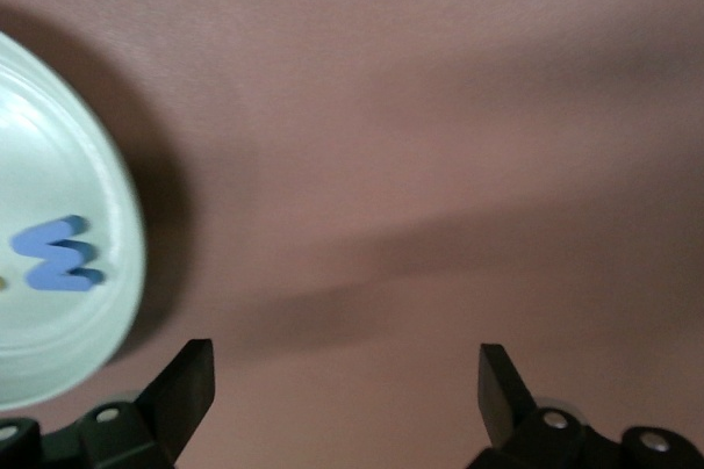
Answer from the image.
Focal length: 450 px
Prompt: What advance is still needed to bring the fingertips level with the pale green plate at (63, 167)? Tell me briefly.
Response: 5.3cm forward.

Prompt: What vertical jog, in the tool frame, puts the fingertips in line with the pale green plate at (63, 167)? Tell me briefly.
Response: 7.1cm up relative to the gripper axis.

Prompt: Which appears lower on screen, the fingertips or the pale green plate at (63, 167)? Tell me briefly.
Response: The fingertips are lower in the photo.

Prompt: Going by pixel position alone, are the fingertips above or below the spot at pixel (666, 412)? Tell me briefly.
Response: In the picture, the fingertips are above the spot at pixel (666, 412).

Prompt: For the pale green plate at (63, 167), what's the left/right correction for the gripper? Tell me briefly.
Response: Estimate: 13.7cm left.

